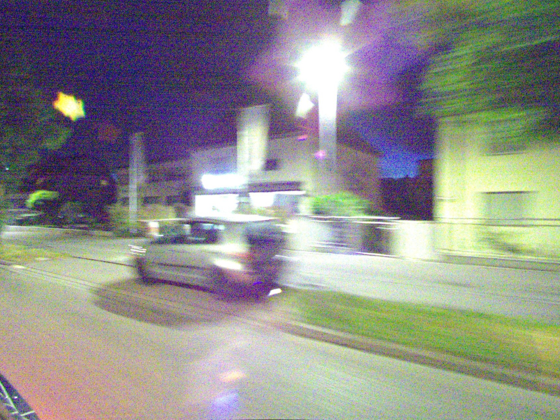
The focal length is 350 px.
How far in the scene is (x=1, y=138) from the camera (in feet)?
41.6

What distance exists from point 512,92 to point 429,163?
45.3 m

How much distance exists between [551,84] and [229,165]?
67.5ft

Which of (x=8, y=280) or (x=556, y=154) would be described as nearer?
(x=8, y=280)

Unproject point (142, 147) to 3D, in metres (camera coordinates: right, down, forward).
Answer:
(-7.90, -3.48, 19.92)

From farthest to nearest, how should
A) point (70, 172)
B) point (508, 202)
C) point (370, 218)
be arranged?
1. point (70, 172)
2. point (508, 202)
3. point (370, 218)

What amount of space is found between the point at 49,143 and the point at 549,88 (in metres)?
15.2

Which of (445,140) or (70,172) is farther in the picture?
(70,172)

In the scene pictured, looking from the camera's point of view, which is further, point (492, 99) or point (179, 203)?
point (179, 203)

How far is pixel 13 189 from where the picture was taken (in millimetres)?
14311

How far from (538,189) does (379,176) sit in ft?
48.2

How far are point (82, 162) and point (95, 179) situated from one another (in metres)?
2.91

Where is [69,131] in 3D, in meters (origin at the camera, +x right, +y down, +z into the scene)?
(-8.37, -3.02, 13.80)

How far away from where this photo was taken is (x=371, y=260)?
1005 cm

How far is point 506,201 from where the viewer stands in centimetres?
1428

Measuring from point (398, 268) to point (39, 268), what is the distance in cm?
972

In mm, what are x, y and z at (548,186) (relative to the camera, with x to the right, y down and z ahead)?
(10184, -863, 13344)

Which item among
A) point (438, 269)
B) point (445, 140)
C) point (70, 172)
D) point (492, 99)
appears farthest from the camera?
point (70, 172)

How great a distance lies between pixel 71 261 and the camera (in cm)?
1093

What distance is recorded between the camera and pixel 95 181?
52.8 metres

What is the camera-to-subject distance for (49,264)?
1036 cm

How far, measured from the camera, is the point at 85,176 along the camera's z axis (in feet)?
170

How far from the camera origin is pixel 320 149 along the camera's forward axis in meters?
20.3
